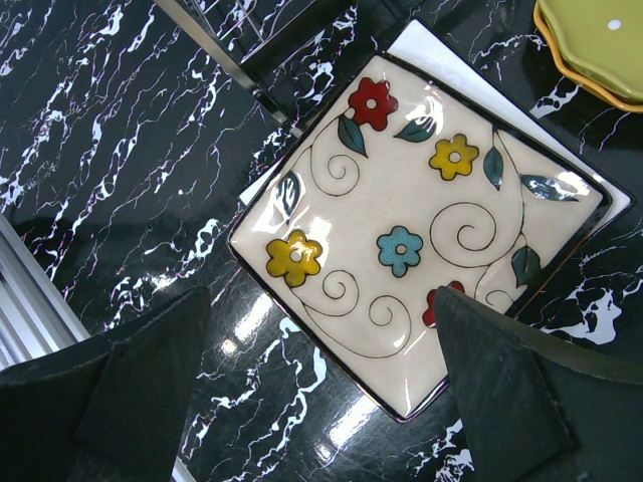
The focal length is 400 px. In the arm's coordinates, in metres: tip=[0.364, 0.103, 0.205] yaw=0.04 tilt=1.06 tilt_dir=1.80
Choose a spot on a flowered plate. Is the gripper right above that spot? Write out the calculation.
Flowered plate: at (409, 195)
Spot straight below the gripper: (389, 302)
Offset right in the image: about 0.017 m
Offset up in the image: about 0.081 m
Image right, in the arm's axes = (cos(yaw), sin(yaw)) = (cos(0.04), sin(0.04)) = (0.999, 0.040)
Image up, in the arm's axes = (-sin(yaw), cos(yaw)) = (-0.040, 0.999)
Move = offset right * image right + offset up * image up = 0.017 * (0.999, 0.040) + 0.081 * (-0.040, 0.999) = (0.014, 0.082) m
Target = tip + move = (0.364, 0.103) + (0.014, 0.082) = (0.378, 0.185) m
Length of the move = sqrt(0.014^2 + 0.082^2) = 0.083 m
Lined up (within 0.02 m)? 0.083 >= 0.02, so no
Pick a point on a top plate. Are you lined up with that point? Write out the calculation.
Top plate: at (597, 32)
Spot straight below the gripper: (389, 302)
Offset right in the image: about 0.154 m
Offset up in the image: about 0.186 m
Image right, in the arm's axes = (cos(yaw), sin(yaw)) = (cos(0.04), sin(0.04)) = (0.999, 0.040)
Image up, in the arm's axes = (-sin(yaw), cos(yaw)) = (-0.040, 0.999)
Move = offset right * image right + offset up * image up = 0.154 * (0.999, 0.040) + 0.186 * (-0.040, 0.999) = (0.146, 0.192) m
Target = tip + move = (0.364, 0.103) + (0.146, 0.192) = (0.510, 0.295) m
Length of the move = sqrt(0.146^2 + 0.192^2) = 0.241 m
Lined up (within 0.02 m)? 0.241 >= 0.02, so no
